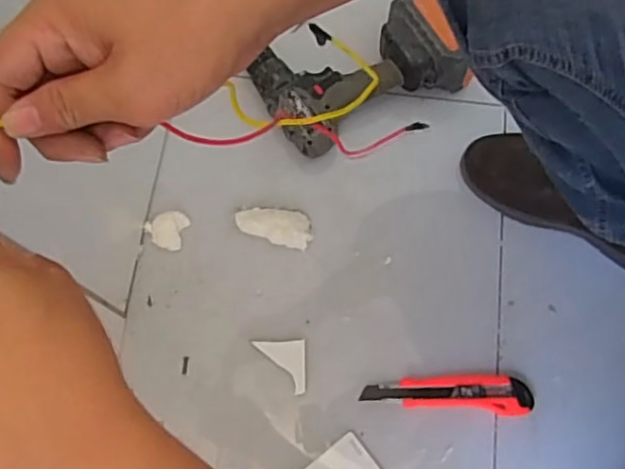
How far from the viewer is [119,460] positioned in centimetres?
20.6

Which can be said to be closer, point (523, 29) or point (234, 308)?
point (523, 29)

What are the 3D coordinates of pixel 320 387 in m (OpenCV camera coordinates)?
(0.008, 0.164, 0.683)

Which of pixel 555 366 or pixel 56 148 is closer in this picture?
pixel 56 148

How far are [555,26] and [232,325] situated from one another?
0.458m

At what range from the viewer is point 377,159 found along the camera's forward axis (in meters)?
0.806

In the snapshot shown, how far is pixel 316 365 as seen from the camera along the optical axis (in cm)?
69.0

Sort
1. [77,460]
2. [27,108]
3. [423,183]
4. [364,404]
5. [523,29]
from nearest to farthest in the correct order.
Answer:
1. [77,460]
2. [27,108]
3. [523,29]
4. [364,404]
5. [423,183]

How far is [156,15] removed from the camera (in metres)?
0.272

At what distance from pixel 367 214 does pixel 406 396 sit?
221 mm

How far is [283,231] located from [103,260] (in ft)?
0.669

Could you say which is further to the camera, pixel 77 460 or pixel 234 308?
pixel 234 308

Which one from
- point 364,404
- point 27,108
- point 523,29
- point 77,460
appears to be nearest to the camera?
point 77,460

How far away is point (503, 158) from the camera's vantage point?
72.0 centimetres

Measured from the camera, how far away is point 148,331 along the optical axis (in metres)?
0.699

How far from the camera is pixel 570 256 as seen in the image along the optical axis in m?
0.719

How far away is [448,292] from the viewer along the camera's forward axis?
0.722 meters

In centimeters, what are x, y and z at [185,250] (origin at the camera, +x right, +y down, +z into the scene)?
(-14.6, 1.8, 73.7)

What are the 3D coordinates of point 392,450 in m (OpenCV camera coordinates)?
(0.085, 0.227, 0.666)

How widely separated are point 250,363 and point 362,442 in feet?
0.479

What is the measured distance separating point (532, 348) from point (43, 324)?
58.6cm

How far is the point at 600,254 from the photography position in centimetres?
71.5

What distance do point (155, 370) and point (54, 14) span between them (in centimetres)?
48.0
